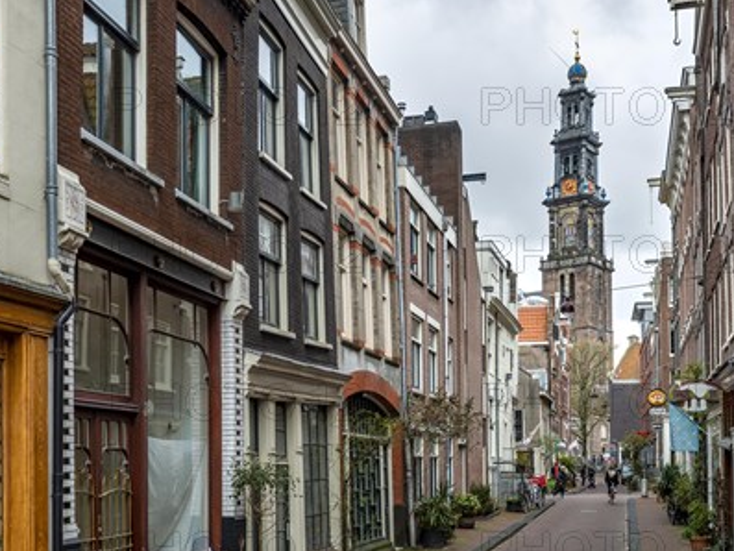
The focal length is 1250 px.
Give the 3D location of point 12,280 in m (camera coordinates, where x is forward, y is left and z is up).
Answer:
(9.28, 2.68, -0.03)

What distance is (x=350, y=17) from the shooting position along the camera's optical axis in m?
24.7

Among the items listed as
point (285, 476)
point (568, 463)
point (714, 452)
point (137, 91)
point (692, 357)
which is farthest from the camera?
point (568, 463)

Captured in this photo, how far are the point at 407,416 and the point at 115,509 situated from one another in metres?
14.8

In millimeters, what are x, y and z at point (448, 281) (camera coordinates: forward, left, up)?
(34515, -2233, -181)

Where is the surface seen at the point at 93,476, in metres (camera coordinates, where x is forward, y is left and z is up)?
(11.37, 2.53, -1.86)

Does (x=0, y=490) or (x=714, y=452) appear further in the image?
(x=714, y=452)

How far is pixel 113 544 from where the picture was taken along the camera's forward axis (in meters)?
11.8

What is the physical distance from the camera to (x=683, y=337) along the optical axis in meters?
41.3

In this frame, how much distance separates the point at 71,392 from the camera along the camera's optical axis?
10.5 meters

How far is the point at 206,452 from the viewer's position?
46.7 ft

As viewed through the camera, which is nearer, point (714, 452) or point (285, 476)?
point (285, 476)

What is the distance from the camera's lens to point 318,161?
67.9ft

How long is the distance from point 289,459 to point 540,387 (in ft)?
178

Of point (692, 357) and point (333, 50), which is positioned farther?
point (692, 357)

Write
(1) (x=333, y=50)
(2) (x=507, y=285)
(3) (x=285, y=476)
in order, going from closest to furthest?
1. (3) (x=285, y=476)
2. (1) (x=333, y=50)
3. (2) (x=507, y=285)

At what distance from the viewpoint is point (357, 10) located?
84.4 ft

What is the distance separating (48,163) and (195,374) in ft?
14.5

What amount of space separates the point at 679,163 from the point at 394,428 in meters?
19.6

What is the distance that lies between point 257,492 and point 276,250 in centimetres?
429

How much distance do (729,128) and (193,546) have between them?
11496 millimetres

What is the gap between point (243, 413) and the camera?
48.9 feet

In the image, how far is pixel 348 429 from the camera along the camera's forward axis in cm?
2174
